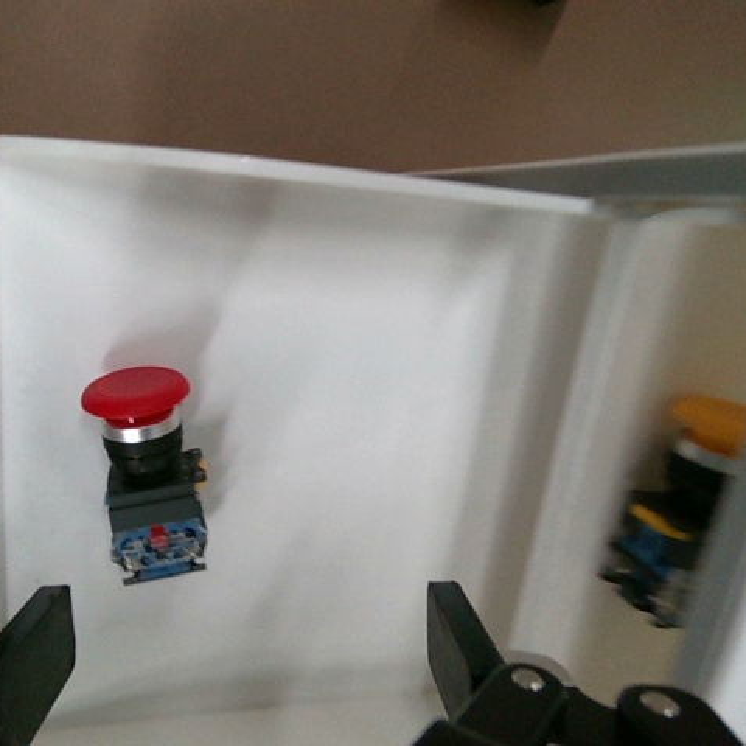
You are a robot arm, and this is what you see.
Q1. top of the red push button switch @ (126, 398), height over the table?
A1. Roughly 18.5 cm.

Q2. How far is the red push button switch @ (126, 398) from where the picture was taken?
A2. Roughly 20.3 cm.

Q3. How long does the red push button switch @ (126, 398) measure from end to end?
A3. Roughly 3.6 cm.

